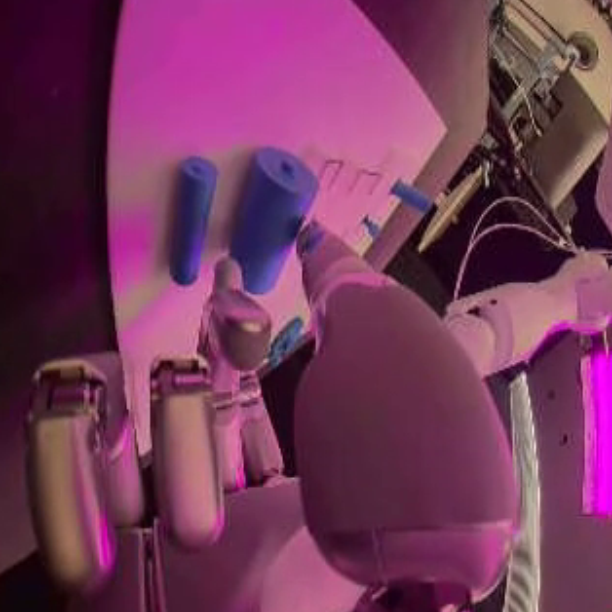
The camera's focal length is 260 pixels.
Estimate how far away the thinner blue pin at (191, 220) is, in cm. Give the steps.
Real size ≈ 5.0 cm
Edges: (184, 285), (199, 156)
Size in the image = sqrt((199 - 184)^2 + (285 - 156)^2) = 130 px
Depth = focal length * real size / size in the image = 260 * 5.0 / 130 = 10.0 cm
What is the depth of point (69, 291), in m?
0.088
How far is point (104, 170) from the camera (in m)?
0.072
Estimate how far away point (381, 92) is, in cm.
14.5
